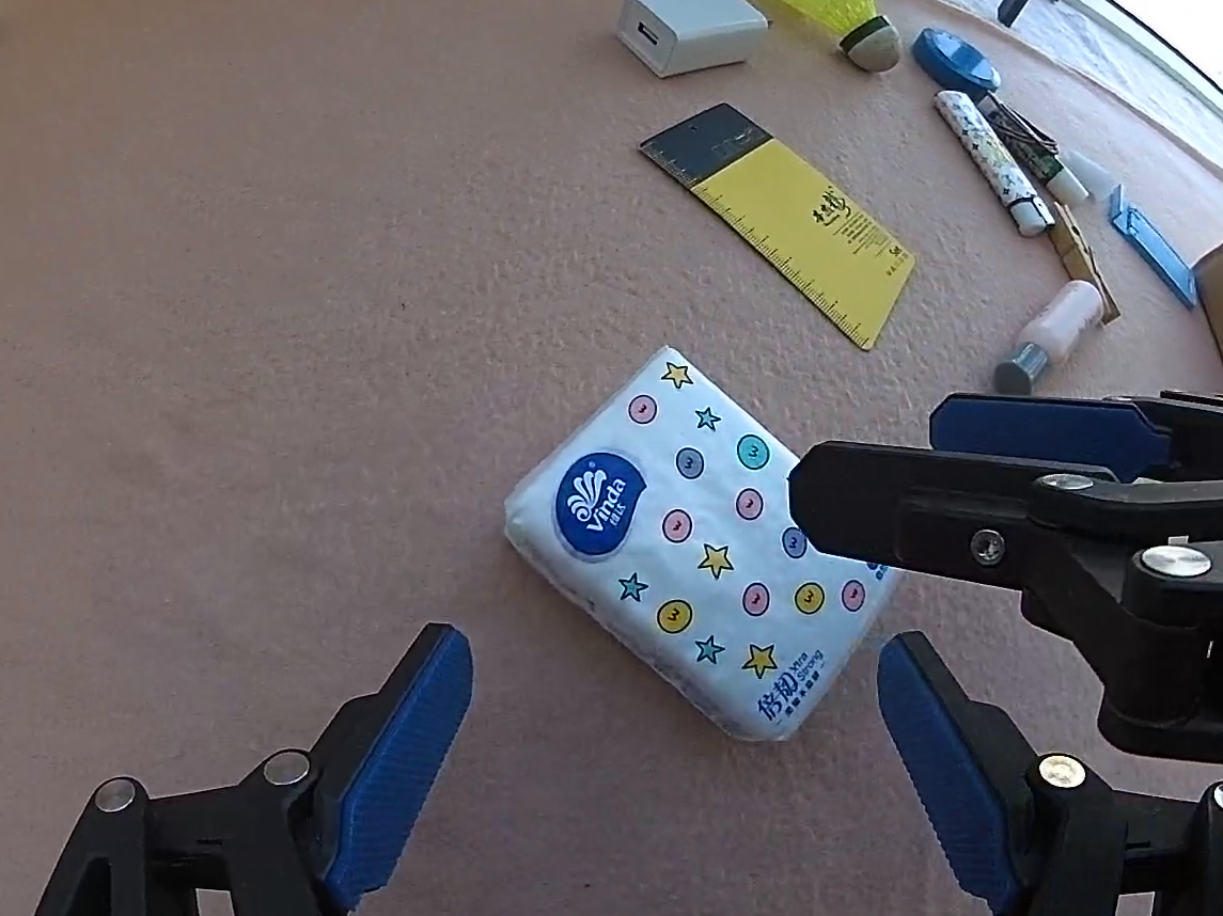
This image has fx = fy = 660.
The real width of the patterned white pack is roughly 0.074 m.
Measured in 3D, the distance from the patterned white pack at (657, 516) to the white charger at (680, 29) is 0.176 m.
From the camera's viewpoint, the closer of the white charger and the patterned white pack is the patterned white pack.
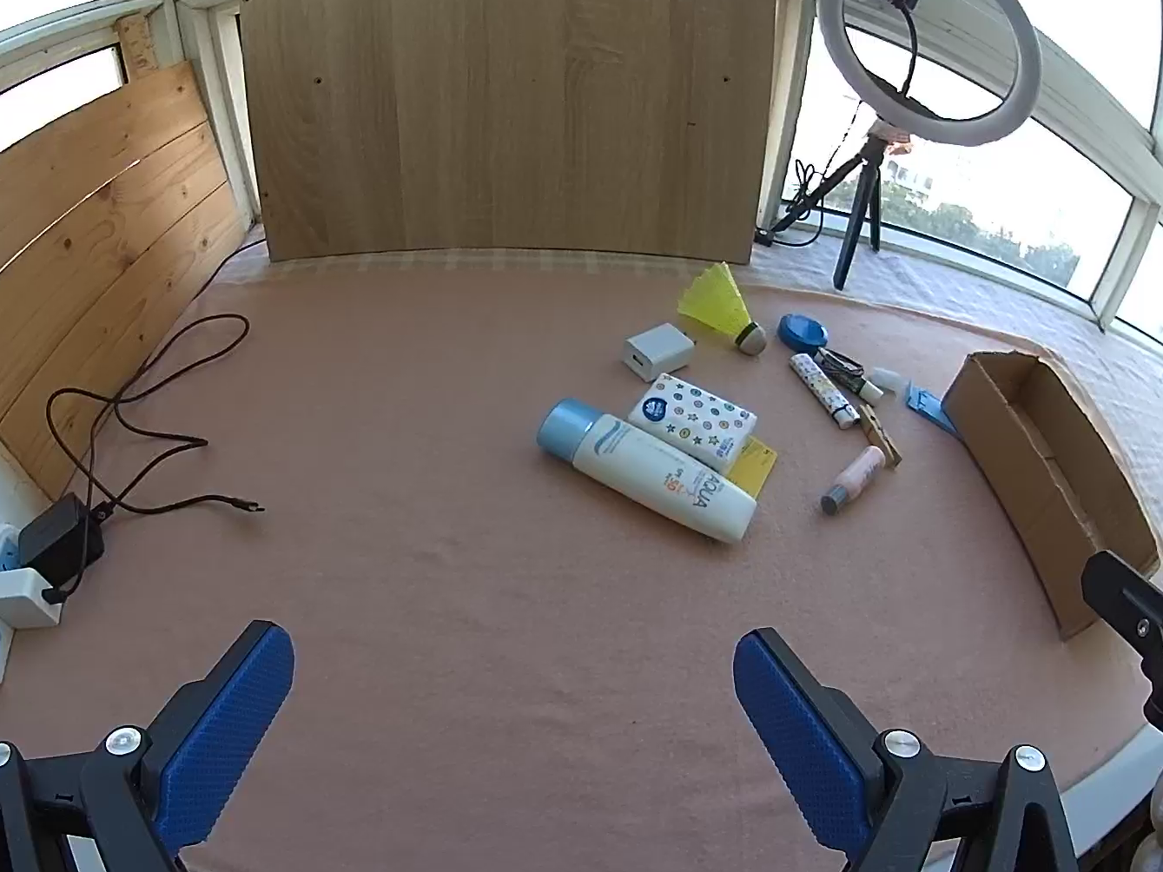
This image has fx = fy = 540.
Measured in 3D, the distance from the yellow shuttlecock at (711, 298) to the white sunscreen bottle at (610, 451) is 0.195 m.
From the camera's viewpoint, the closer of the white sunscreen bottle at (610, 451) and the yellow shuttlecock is the white sunscreen bottle.
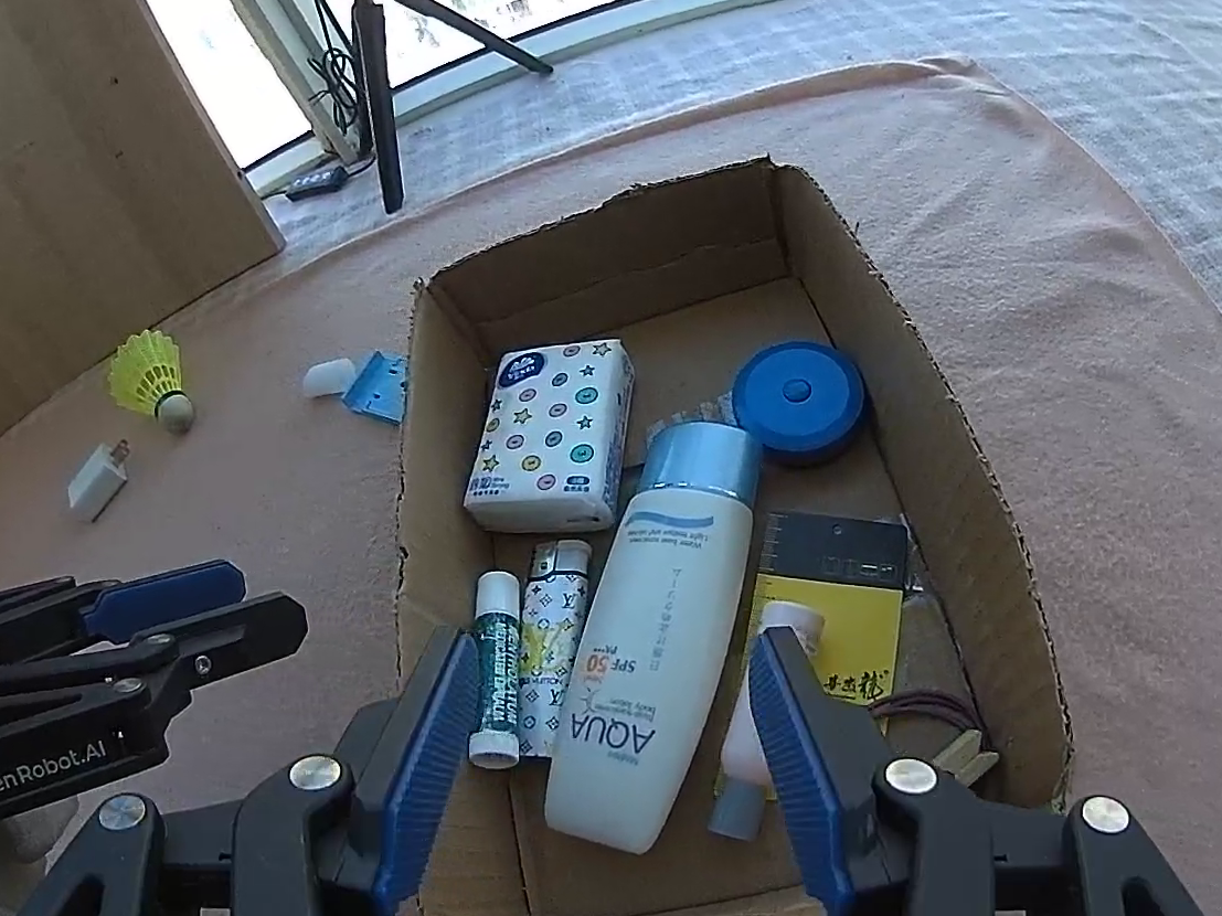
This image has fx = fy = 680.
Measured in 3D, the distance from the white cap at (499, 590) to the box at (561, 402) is 0.074 m.
